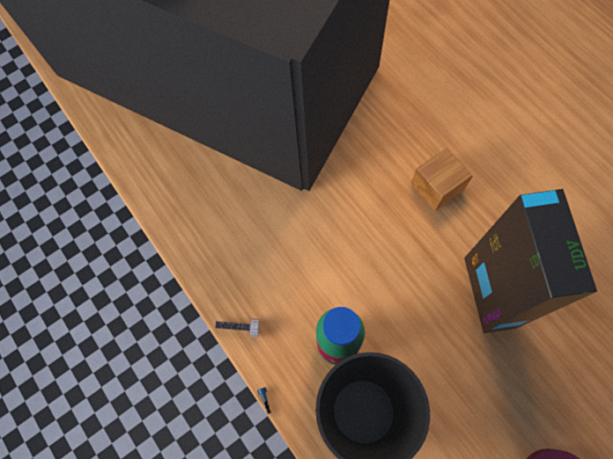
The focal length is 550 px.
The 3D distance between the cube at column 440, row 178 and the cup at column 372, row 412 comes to 25 centimeters.
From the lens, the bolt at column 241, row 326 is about 56 centimeters away.
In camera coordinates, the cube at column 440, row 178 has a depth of 58 centimeters.
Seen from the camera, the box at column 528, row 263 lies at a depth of 43 centimeters.
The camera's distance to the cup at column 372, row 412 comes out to 54 centimeters.
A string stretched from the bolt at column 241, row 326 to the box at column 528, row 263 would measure 28 centimeters.
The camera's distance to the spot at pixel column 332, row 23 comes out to 42 centimeters.
